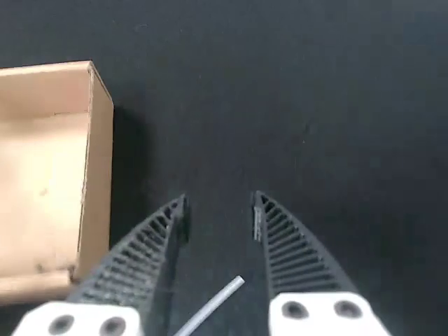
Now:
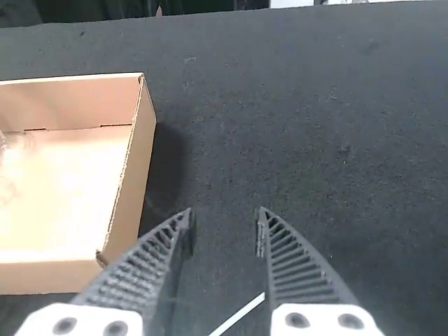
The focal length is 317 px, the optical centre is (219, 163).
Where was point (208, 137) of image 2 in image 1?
[169, 119]
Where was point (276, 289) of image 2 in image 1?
on the gripper
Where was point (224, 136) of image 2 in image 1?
[185, 117]
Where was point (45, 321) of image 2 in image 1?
on the gripper
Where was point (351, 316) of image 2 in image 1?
on the gripper
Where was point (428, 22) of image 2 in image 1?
out of view
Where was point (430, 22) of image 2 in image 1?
out of view
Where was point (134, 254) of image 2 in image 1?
on the gripper
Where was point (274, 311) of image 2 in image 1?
on the gripper
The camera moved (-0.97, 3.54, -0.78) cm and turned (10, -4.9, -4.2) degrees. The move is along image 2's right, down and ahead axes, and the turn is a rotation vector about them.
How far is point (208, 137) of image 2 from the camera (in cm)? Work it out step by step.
Match in image 1: (169, 119)
Lens distortion: small
Corrected for the turn = (169, 119) rotated by (-10, 4.9, 4.2) degrees = (198, 172)
Disparity in y = 172 - 137 = 35 px
Pixels from centre = 172 - 163 = 9 px
Depth = (focal length · move down - pixels from centre · move ahead) / disparity = (317 · 3.54 - 9 · (-0.78)) / 35 = (1122.18 - (-7.02)) / 35 = 1129.2 / 35 = 32.3 cm
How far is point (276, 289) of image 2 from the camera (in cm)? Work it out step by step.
Match in image 1: it moves with the camera, so can't triangulate
Depth ≈ 9.0 cm
